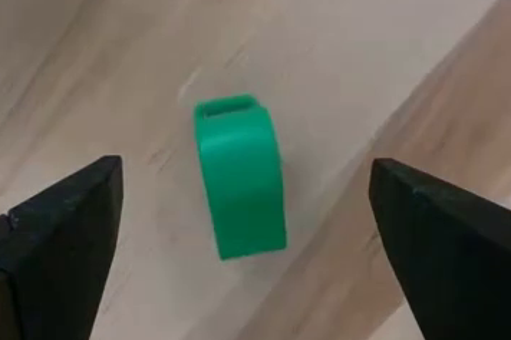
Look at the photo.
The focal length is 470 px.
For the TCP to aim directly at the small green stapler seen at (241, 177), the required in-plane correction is 0.2 centimeters left and 0.6 centimeters up.
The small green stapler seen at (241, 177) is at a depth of 10.3 centimeters.
